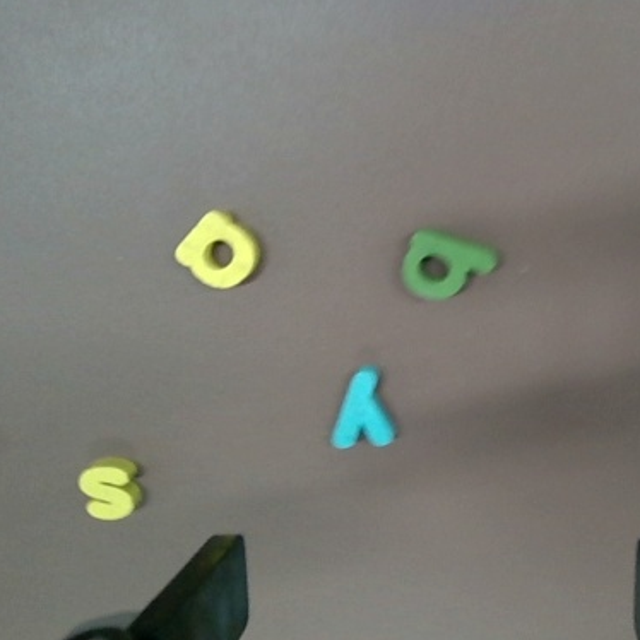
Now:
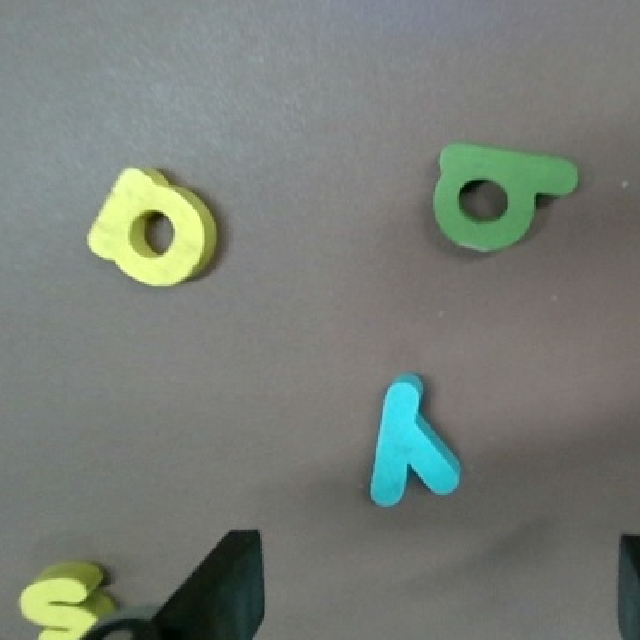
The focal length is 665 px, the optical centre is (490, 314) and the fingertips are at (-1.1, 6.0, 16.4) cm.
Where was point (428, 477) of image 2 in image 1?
[372, 434]
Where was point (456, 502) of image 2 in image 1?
[387, 451]
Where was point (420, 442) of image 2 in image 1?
[371, 411]
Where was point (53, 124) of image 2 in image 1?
[165, 173]
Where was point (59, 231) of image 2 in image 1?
[156, 241]
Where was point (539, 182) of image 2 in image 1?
[471, 262]
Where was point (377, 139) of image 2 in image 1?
[373, 217]
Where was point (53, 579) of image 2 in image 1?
[105, 467]
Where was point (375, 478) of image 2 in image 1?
[337, 430]
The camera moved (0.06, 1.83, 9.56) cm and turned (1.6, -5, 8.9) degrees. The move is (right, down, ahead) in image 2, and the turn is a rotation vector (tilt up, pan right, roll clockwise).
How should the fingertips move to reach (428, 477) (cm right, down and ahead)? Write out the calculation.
Match in image 1: (372, 434)
Lens distortion: small
With the camera's turn undone = (372, 434) rotated by (-1.6, 5, -8.9) degrees = (452, 464)
Shift in x = 452 - 428 = 24 px
Pixels from centre = 452 - 490 = -38 px
Depth = (focal length * move right - pixels from centre * move ahead) / shift = (665 * 0.06 - (-38) * 9.56) / 24 = (39.9 - (-363.28)) / 24 = 403.18 / 24 = 16.8 cm
Right of the camera = (x - centre x) * depth / focal length = (428 - 490) * 16.8 / 665 = -1.6 cm
Down from the camera = (y - centre y) * depth / focal length = (477 - 314) * 16.8 / 665 = 4.1 cm
Offset = (right, down, depth) - fingertips = (-1.6, 4.1, 16.8) - (-1.1, 6.0, 16.4) = (-0.5, -1.9, 0.4) cm
Would the fingertips close on that exact spot? maybe
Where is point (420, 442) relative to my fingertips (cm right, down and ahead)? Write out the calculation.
Match in image 1: (371, 411)
Lens distortion: small
With the camera's turn undone = (371, 411) rotated by (-1.6, 5, -8.9) degrees = (447, 442)
Shift in x = 447 - 420 = 27 px
Pixels from centre = 447 - 490 = -43 px
Depth = (focal length * move right - pixels from centre * move ahead) / shift = (665 * 0.06 - (-43) * 9.56) / 27 = (39.9 - (-411.08)) / 27 = 450.98 / 27 = 16.7 cm
Right of the camera = (x - centre x) * depth / focal length = (420 - 490) * 16.7 / 665 = -1.8 cm
Down from the camera = (y - centre y) * depth / focal length = (442 - 314) * 16.7 / 665 = 3.2 cm
Offset = (right, down, depth) - fingertips = (-1.8, 3.2, 16.7) - (-1.1, 6.0, 16.4) = (-0.7, -2.8, 0.3) cm
Would the fingertips close on that exact spot? no
